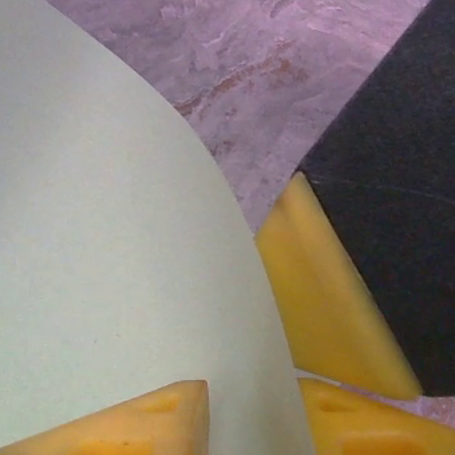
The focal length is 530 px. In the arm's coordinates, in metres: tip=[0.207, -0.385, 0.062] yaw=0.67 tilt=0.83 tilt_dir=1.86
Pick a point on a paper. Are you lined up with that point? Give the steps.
Paper: at (31, 256)
Where the gripper would land if lowered straight down: (181, 399)
Offset right in the picture ≈ -0.038 m
Offset up in the picture ≈ 0.033 m
Picture right, in the arm's axes = (cos(yaw), sin(yaw)) = (cos(0.67), sin(0.67)) = (0.784, 0.621)
Picture up, in the arm's axes = (-sin(yaw), cos(yaw)) = (-0.621, 0.784)
Move = offset right × picture right + offset up × picture up = -0.038 × (0.784, 0.621) + 0.033 × (-0.621, 0.784) = (-0.050, 0.002) m
Goal = tip + move = (0.207, -0.385) + (-0.050, 0.002) = (0.157, -0.383) m
Length of the move = √((-0.050)² + 0.002²) = 0.050 m
Lined up (within 0.02 m)? 0.050 ≥ 0.02, so no
